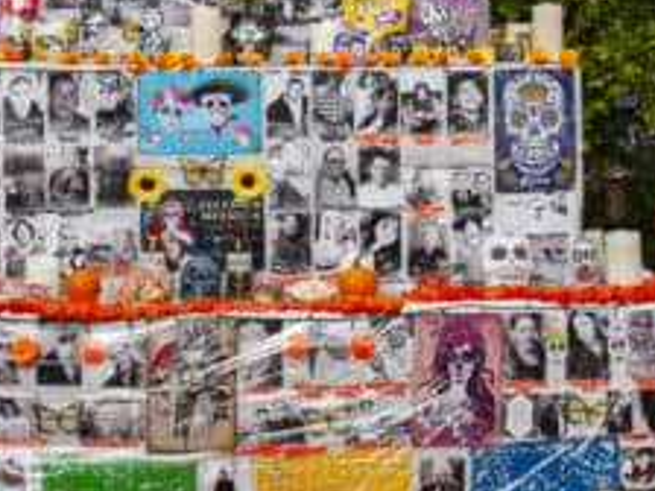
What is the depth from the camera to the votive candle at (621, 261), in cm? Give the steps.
Edges: (623, 229), (623, 285)
Physical size parallel to the image plane ≈ 18.8 cm
Size in the image = 285 − 229 = 56 px
Focal length ≈ 1290 px
Depth = focal length × physical size / size in the image = 1290 × 18.8 / 56 = 433.1 cm
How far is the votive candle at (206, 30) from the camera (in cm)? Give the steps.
Edges: (206, 4), (206, 64)
Physical size parallel to the image plane ≈ 21.4 cm
Size in the image = 64 − 4 = 60 px
Depth = focal length × physical size / size in the image = 1290 × 21.4 / 60 = 460.1 cm
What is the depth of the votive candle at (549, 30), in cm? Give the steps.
Edges: (548, 2), (548, 59)
Physical size parallel to the image plane ≈ 20.3 cm
Size in the image = 59 − 2 = 57 px
Depth = focal length × physical size / size in the image = 1290 × 20.3 / 57 = 459.4 cm
